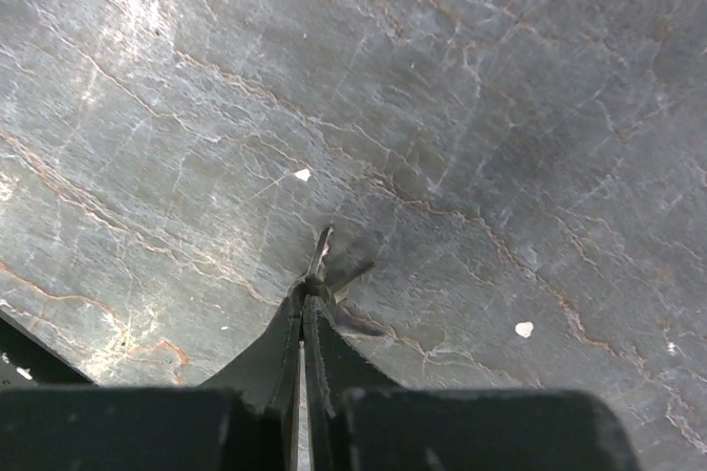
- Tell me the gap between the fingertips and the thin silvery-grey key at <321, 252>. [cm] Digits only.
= 1.9
